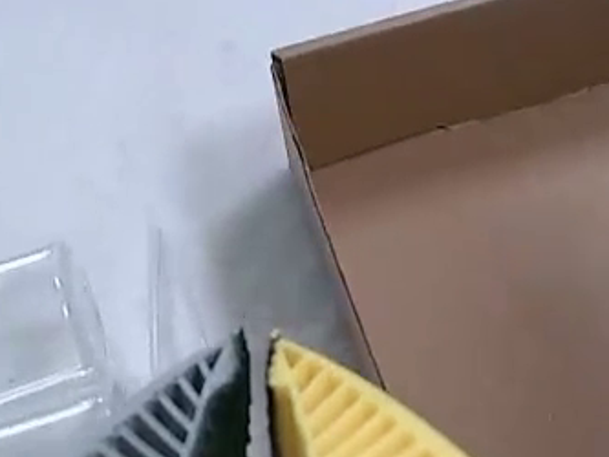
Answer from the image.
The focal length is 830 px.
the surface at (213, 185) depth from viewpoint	0.283 m
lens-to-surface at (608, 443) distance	0.233 m
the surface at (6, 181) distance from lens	0.284 m
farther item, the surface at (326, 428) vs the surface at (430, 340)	the surface at (430, 340)
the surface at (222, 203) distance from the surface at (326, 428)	0.176 m
